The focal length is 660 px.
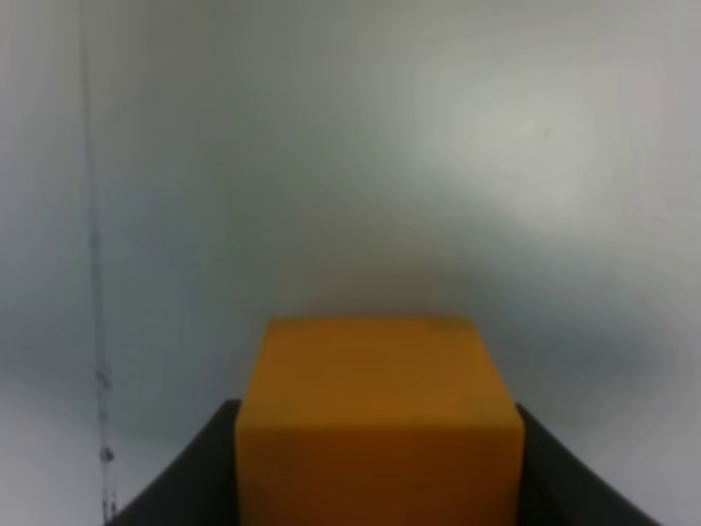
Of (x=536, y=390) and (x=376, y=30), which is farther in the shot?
(x=536, y=390)

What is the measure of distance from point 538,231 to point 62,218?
102 mm

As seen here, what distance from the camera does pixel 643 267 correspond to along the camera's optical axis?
0.144 m

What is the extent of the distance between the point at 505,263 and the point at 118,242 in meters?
0.085

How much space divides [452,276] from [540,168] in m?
0.029

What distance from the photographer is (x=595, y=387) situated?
0.505 ft

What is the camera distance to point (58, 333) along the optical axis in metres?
0.156

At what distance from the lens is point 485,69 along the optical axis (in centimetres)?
13.1

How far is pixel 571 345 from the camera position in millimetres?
151

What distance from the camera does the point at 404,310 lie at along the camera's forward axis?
0.491 feet

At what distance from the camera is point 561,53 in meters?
0.130

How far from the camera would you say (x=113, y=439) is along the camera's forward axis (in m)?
0.165

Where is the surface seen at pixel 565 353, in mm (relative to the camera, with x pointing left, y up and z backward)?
(-49, -21, -151)

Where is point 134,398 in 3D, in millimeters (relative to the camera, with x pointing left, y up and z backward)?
(51, -33, -161)

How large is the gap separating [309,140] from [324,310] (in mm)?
38

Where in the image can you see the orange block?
(378, 421)

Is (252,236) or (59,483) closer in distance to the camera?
(252,236)
